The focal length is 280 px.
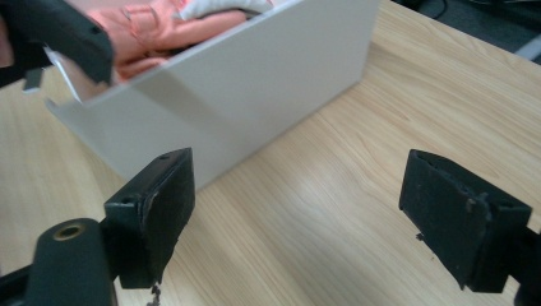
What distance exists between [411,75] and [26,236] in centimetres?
45.6

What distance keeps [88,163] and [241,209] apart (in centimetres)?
18.4

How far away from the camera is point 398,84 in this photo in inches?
13.49

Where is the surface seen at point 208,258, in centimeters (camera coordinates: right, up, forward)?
(-5.4, -9.3, 24.2)

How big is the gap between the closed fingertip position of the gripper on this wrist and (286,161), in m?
0.180

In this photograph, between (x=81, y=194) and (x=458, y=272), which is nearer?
(x=458, y=272)

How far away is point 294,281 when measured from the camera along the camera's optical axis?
227 millimetres

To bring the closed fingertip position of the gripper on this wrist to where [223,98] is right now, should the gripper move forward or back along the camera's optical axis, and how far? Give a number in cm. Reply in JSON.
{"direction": "forward", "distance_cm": 10.3}

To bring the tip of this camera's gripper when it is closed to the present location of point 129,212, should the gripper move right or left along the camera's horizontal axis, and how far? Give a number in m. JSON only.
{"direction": "left", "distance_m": 0.040}

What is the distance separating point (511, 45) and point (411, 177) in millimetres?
1652

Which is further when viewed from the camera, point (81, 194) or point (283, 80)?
point (81, 194)

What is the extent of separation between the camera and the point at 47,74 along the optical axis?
402mm

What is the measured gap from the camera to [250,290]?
226mm

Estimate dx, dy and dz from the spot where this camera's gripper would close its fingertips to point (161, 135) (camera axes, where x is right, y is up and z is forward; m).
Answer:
(-0.087, 0.019, 0.088)

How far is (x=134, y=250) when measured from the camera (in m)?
0.065

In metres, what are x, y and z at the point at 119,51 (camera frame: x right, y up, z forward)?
(-0.144, 0.096, 0.263)

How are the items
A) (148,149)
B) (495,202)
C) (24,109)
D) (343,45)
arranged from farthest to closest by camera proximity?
(24,109) > (343,45) > (148,149) > (495,202)

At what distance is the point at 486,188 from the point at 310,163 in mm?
219

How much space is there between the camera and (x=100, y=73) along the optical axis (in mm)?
111

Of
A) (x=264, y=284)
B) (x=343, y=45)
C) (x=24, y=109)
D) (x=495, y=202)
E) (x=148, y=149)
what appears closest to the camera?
(x=495, y=202)

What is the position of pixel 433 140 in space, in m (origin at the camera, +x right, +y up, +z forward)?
(0.173, 0.013, 0.293)

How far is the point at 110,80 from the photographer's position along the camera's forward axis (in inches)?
4.51

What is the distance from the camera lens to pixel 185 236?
0.837 ft

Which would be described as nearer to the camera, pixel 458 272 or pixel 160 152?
pixel 458 272

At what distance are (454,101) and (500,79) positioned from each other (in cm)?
7.3

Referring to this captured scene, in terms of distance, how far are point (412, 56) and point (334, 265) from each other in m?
0.297

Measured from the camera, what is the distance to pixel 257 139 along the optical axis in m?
0.283
